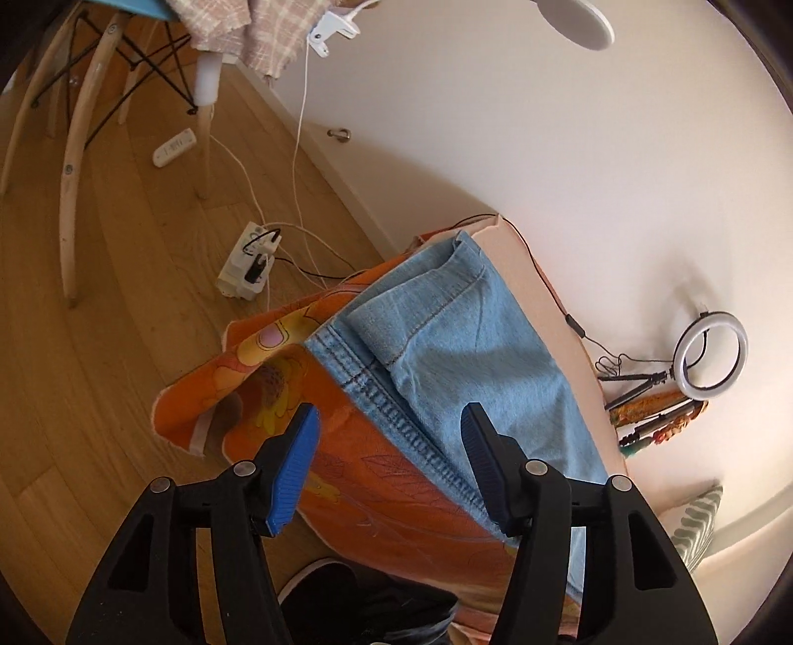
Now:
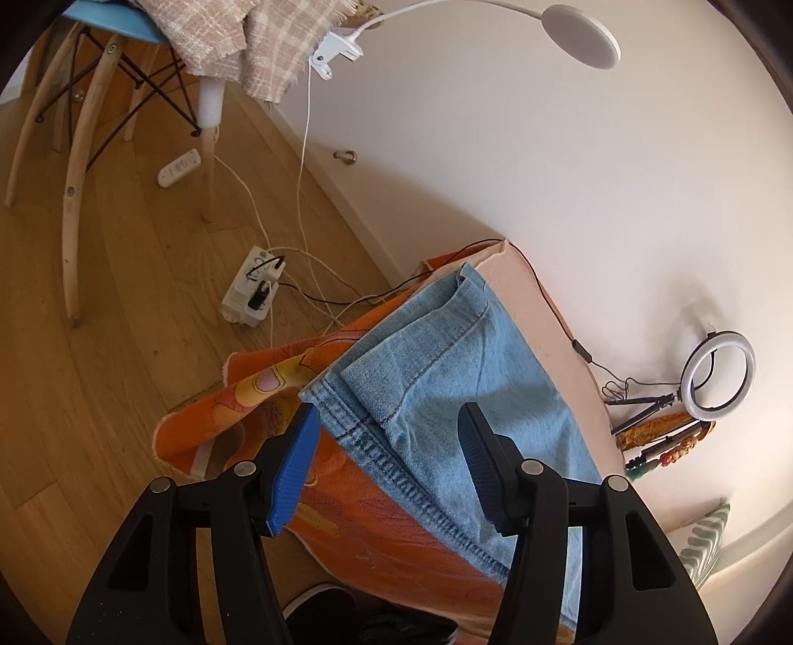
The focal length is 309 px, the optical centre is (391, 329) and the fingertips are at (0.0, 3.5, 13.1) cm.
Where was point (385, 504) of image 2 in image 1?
[388, 460]
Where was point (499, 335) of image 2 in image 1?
[495, 297]
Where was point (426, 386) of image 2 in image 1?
[428, 337]
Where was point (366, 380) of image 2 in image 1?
[371, 323]
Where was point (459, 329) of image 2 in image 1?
[457, 287]
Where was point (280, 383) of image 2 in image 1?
[284, 337]
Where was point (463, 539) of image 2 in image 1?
[467, 492]
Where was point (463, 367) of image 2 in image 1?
[462, 322]
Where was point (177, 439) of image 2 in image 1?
[176, 408]
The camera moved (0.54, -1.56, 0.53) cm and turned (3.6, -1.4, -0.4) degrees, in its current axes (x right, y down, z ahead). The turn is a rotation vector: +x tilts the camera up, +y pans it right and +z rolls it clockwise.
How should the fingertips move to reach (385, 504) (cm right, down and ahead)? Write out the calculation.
In image 1: (388, 460)
Lens distortion: too large to triangulate
Depth by eye ≈ 16.2 cm
Right of the camera ≈ -0.4 cm
Down from the camera ≈ 10.4 cm
Offset = (right, down, depth) - fingertips = (-0.4, 10.4, 16.2) - (0.0, 3.5, 13.1) = (-0.4, 6.9, 3.1) cm
Is that point where the fingertips would close? no
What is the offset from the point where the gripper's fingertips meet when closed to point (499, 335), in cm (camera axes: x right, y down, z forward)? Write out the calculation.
In image 1: (495, 297)
Lens distortion: too large to triangulate
Depth by eye ≈ 24.1 cm
Right of the camera ≈ 8.8 cm
Down from the camera ≈ 0.5 cm
Offset = (right, down, depth) - fingertips = (8.8, 0.5, 24.1) - (0.0, 3.5, 13.1) = (8.8, -3.0, 11.0) cm
Is that point where the fingertips would close? no
